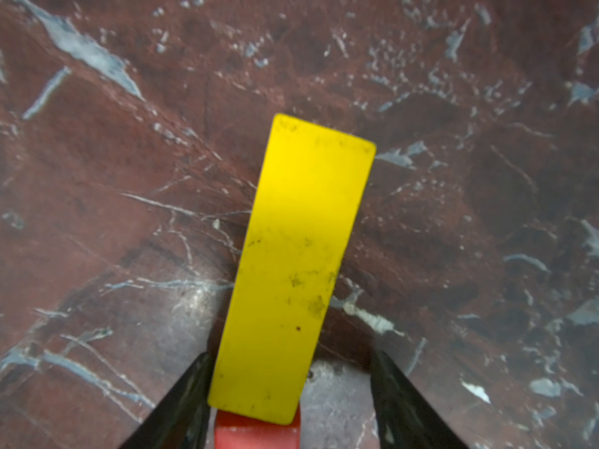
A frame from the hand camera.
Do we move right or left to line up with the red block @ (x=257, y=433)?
Looks like left.

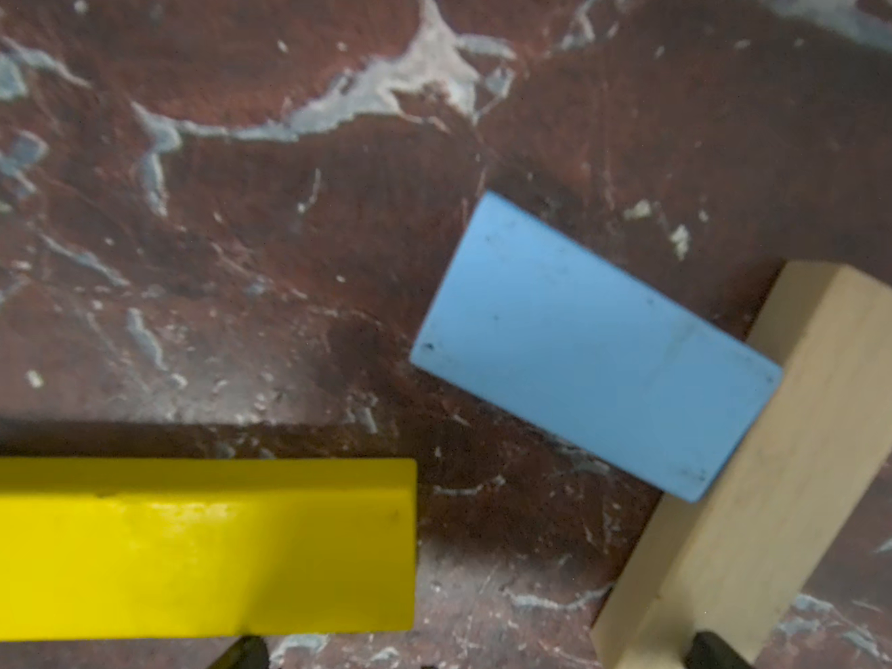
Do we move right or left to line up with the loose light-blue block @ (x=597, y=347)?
Looks like right.

